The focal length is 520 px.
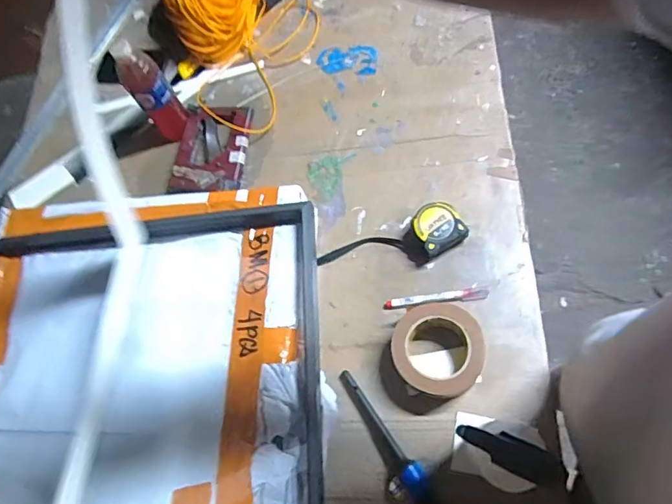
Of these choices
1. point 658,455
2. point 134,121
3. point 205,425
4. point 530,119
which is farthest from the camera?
point 530,119

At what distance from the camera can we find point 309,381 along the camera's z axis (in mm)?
659

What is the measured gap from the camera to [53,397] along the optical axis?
0.706m

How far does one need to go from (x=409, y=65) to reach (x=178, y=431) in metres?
0.666

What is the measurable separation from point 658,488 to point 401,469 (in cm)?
30.4

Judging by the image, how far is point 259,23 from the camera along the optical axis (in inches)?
37.37

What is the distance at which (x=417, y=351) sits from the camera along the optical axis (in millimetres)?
715

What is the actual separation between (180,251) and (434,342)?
1.263 ft

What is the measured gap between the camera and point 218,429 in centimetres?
66.1

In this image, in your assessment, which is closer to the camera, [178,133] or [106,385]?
[106,385]

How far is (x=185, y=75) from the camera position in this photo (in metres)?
0.956

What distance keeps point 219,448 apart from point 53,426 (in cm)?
24.0

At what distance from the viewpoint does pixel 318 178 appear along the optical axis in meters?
0.839

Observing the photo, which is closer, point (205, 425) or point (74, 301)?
point (205, 425)

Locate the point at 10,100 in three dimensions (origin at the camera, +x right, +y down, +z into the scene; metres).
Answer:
(-1.347, -0.628, 2.060)

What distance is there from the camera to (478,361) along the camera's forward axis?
25.90 inches

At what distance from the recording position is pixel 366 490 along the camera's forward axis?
0.675m

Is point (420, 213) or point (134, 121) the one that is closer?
point (420, 213)

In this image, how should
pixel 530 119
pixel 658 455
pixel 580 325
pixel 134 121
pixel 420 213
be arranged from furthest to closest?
pixel 530 119
pixel 580 325
pixel 134 121
pixel 420 213
pixel 658 455

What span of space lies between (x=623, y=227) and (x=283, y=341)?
121.3 centimetres

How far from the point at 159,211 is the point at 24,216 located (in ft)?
0.856

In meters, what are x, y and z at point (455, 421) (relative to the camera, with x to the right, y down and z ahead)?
(0.153, 0.217, 0.675)

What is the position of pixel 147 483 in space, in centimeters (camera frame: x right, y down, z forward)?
(-24.0, 29.4, 64.8)
